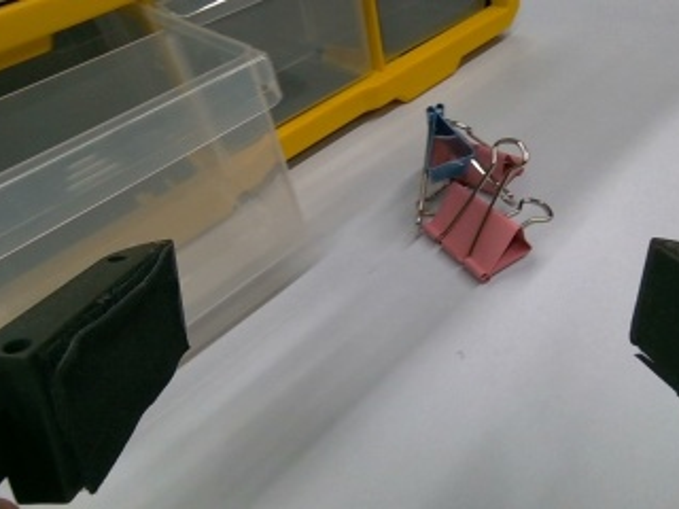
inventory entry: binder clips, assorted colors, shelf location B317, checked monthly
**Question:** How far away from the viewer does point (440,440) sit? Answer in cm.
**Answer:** 14.8

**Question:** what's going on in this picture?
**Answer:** a gripper's two black fingers are over a white surface with a few pink and blue binder clips, next to a clear plastic bin and a yellow-framed organizer.

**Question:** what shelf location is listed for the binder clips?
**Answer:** shelf B317

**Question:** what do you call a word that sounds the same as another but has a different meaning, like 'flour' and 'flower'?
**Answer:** it's called a homophone.

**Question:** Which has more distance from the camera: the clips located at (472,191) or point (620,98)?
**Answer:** point (620,98)

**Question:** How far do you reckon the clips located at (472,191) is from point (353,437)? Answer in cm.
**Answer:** 11.4

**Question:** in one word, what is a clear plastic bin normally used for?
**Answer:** storage

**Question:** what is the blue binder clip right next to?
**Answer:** it's right next to the pink binder clips.

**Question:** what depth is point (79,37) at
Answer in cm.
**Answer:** 19.2

